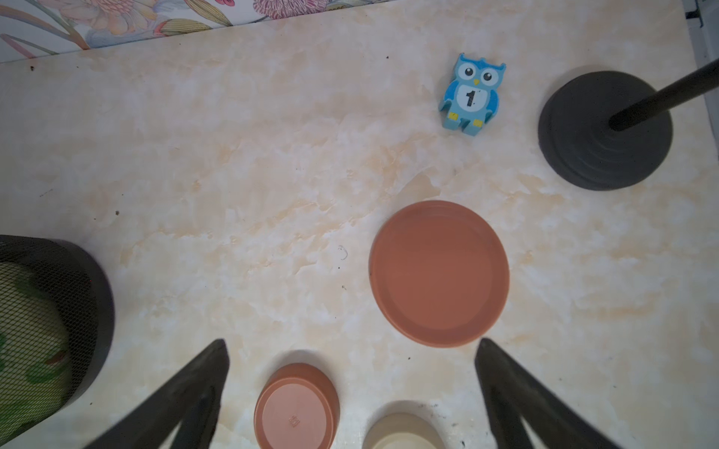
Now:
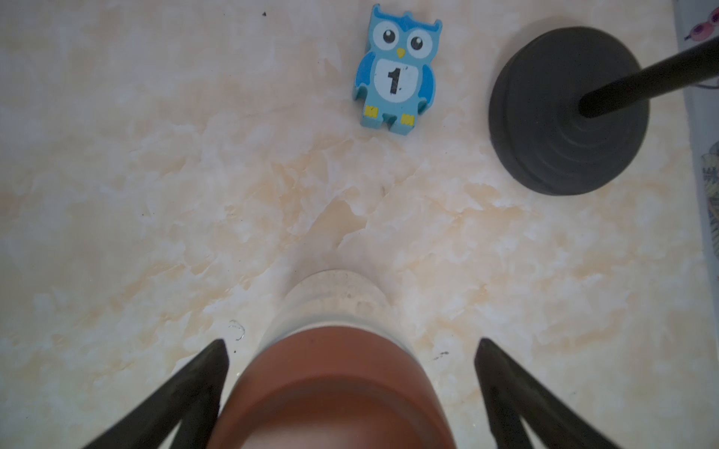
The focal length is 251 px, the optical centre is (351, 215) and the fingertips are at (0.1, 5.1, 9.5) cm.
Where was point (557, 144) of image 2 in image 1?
[592, 148]
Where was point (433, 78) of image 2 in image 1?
[497, 98]
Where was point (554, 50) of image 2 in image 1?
[589, 85]
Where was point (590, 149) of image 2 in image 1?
[620, 154]
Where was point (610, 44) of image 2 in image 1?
[635, 82]
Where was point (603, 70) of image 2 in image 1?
[629, 99]
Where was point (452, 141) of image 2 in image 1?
[508, 143]
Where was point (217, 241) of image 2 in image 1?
[339, 191]
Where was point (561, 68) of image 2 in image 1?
[594, 96]
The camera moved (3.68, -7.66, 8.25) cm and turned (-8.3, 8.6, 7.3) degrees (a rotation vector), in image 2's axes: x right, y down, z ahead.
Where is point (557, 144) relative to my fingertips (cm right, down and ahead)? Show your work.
In image 1: (592, 148)
Lens distortion: small
Without the rotation = (592, 148) rotated by (8.3, -8.6, -7.3) degrees = (527, 91)
Parallax in y = 91 - 144 = -53 px
Pixels from centre = 91 - 215 = -124 px
Depth = (focal length × move down - pixels from centre × move ahead) / parallax = (251 × (-7.66) - (-124) × 8.25) / (-53) = (-1922.66 - (-1023)) / (-53) = -899.66 / (-53) = 17.0 cm
Right of the camera ≈ 14.0 cm
Down from the camera ≈ -4.5 cm
Offset = (right, down, depth) - fingertips = (14.0, -4.5, 17.0) - (0.1, 5.1, 9.5) = (13.9, -9.6, 7.5) cm
Would the fingertips close on that exact spot? no
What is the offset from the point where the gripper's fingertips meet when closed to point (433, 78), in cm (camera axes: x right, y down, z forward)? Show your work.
In image 1: (497, 98)
Lens distortion: small
Without the rotation = (497, 98) rotated by (8.3, -8.6, -7.3) degrees = (442, 45)
Parallax in y = 45 - 78 = -33 px
Pixels from centre = 45 - 215 = -170 px
Depth = (focal length × move down - pixels from centre × move ahead) / parallax = (251 × (-7.66) - (-170) × 8.25) / (-33) = (-1922.66 - (-1402.5)) / (-33) = -520.16 / (-33) = 15.8 cm
Right of the camera ≈ 5.2 cm
Down from the camera ≈ -8.0 cm
Offset = (right, down, depth) - fingertips = (5.2, -8.0, 15.8) - (0.1, 5.1, 9.5) = (5.1, -13.1, 6.3) cm
Would the fingertips close on that exact spot? no
